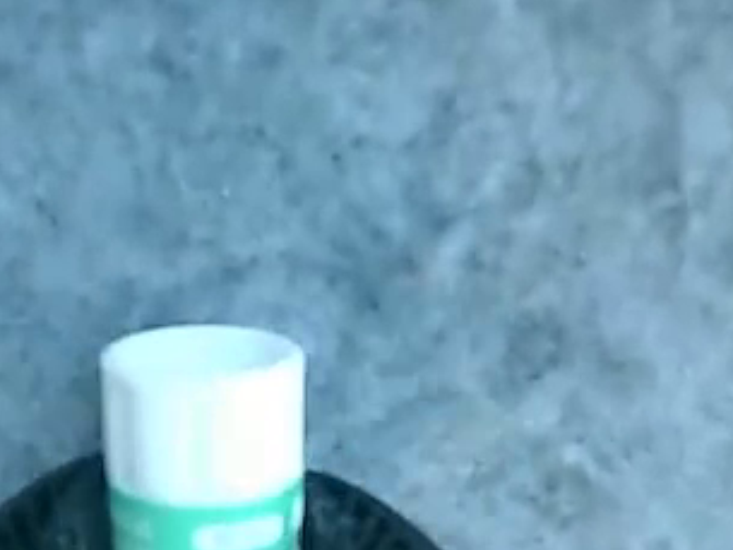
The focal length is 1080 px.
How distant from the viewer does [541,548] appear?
0.417 ft

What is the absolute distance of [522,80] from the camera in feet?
0.384

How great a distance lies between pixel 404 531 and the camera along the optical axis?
0.109 m

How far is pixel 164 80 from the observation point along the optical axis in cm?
11.3

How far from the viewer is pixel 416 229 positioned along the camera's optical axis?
119 millimetres

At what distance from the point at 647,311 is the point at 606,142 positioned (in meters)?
0.019

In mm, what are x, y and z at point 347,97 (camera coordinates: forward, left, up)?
(115, 2, 19)

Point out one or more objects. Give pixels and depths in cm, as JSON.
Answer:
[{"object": "green glue stick", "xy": [205, 431], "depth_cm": 10.2}]

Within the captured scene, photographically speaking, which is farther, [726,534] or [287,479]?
[726,534]

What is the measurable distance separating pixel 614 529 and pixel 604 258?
3.2 centimetres

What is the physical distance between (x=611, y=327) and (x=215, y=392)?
0.047 metres

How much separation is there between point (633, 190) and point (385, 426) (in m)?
0.037

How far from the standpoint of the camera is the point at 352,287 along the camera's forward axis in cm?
11.9

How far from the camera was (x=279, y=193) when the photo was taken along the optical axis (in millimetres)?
116

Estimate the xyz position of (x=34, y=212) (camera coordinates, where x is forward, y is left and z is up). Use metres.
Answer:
(0.114, 0.036, 0.007)

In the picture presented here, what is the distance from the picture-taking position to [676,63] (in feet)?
0.388
